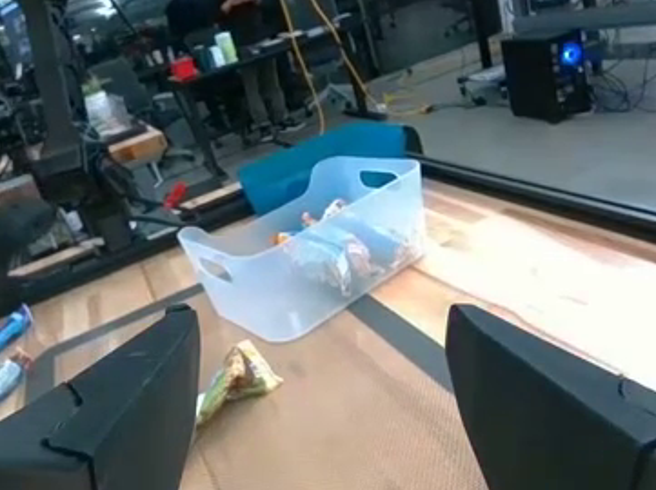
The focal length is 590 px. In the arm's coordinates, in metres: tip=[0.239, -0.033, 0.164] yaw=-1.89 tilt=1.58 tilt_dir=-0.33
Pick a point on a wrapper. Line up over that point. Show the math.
Wrapper: pixel (244, 378)
Spot straight below the gripper: below the image
Error right in the image ≈ -0.092 m
Error up in the image ≈ 0.258 m
Image right, in the arm's axes = (cos(yaw), sin(yaw)) = (cos(-1.89), sin(-1.89)) = (-0.314, -0.949)
Image up, in the arm's axes = (-sin(yaw), cos(yaw)) = (0.949, -0.314)
Move = error right × image right + error up × image up = -0.092 × (-0.314, -0.949) + 0.258 × (0.949, -0.314) = (0.274, 0.006) m
Target = tip + move = (0.239, -0.033) + (0.274, 0.006) = (0.513, -0.027) m
Distance to move = √(0.274² + 0.006²) = 0.274 m
Lined up already (within 0.02 m)? 0.274 ≥ 0.02, so no
